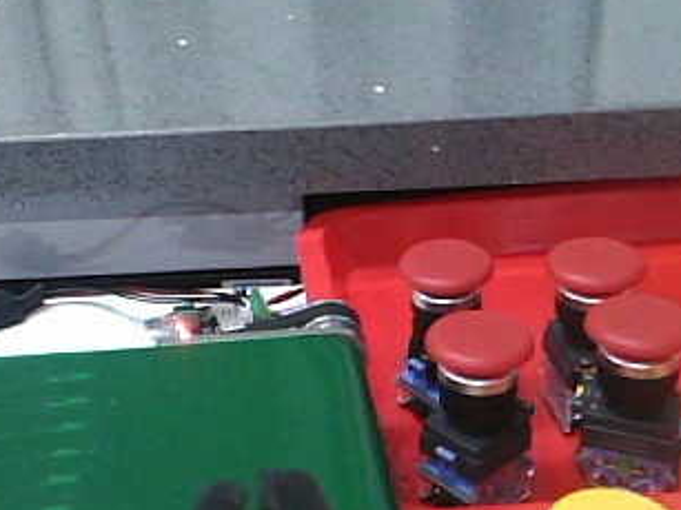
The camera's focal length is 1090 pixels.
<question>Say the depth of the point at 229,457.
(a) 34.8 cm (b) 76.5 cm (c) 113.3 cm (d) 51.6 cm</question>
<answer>a</answer>
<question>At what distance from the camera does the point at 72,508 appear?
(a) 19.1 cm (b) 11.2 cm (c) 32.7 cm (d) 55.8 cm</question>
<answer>c</answer>
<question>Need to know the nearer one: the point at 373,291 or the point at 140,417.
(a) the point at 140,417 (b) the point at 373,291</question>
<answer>a</answer>
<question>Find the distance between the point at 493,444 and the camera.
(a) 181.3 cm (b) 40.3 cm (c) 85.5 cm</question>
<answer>b</answer>
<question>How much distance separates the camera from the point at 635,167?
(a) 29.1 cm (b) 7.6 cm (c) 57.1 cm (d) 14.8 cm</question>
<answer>c</answer>
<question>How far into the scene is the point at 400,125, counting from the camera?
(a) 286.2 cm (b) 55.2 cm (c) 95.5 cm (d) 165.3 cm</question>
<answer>b</answer>
